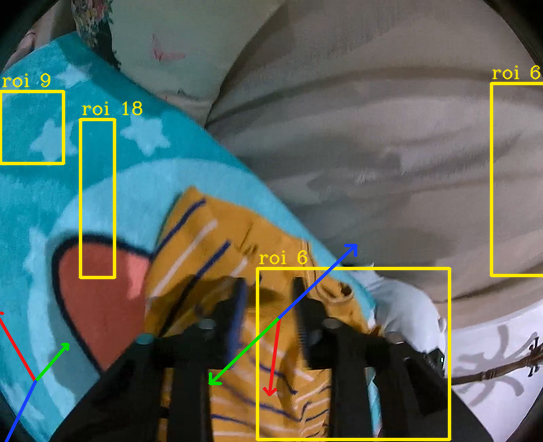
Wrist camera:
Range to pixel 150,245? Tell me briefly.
Approximately 0.168 metres.
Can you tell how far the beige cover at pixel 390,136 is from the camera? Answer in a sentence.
It's 0.212 metres away.
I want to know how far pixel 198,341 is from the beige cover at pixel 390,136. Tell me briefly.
About 0.279 metres apart.
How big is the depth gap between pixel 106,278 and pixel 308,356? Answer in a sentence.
Pixel 106,278 sits 0.063 metres further back.
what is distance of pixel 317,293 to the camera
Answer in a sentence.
Its depth is about 0.285 metres.
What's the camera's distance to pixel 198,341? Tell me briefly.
Approximately 0.068 metres.
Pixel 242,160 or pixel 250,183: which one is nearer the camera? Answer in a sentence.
Pixel 250,183 is the nearer one.
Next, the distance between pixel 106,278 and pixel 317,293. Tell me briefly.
approx 0.262 metres
